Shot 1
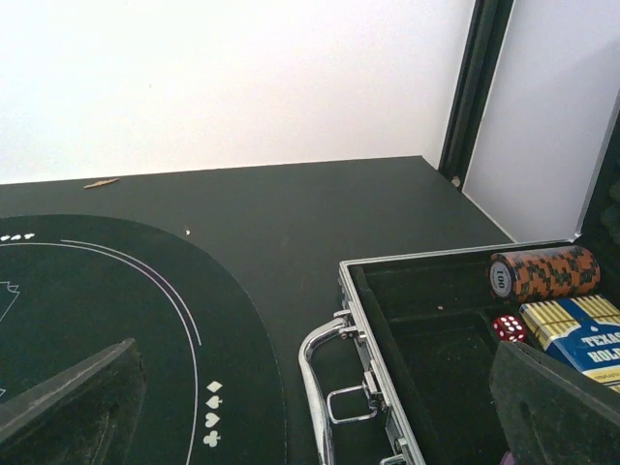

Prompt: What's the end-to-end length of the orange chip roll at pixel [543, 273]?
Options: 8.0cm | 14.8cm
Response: 8.0cm

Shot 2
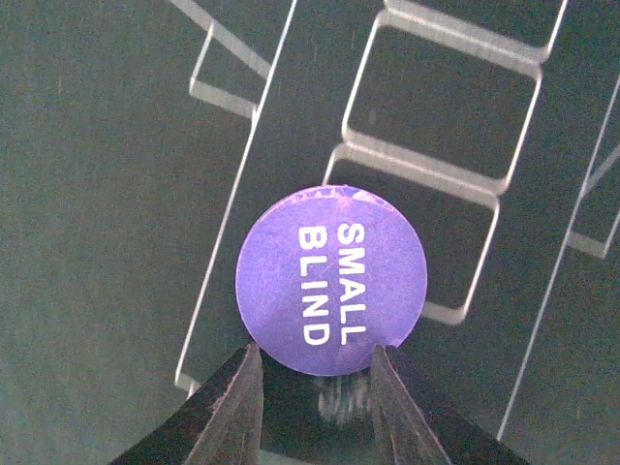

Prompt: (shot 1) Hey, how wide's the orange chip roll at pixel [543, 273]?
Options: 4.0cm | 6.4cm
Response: 4.0cm

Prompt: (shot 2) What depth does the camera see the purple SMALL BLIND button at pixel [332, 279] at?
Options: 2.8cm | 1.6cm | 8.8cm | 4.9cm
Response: 8.8cm

